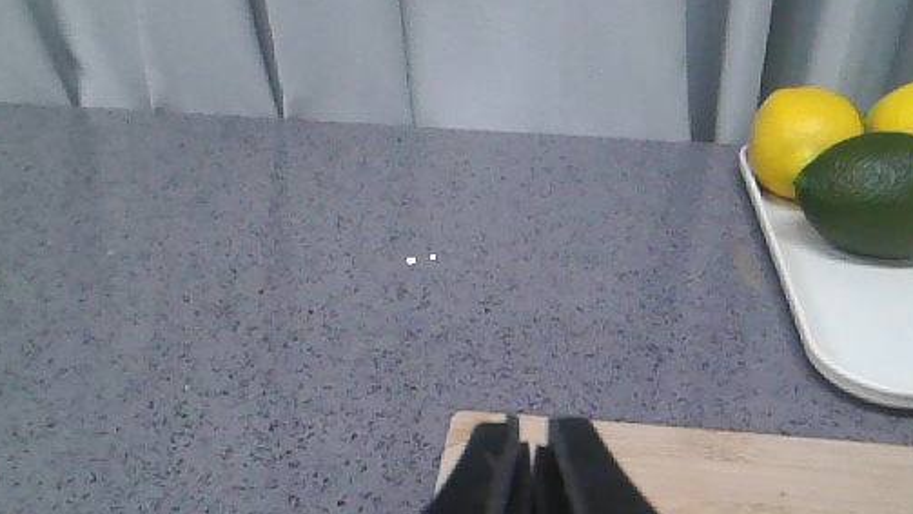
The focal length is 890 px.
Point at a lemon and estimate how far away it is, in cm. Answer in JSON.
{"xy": [797, 122], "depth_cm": 49.5}
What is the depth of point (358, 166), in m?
0.544
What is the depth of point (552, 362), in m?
0.383
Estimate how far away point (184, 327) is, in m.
0.392
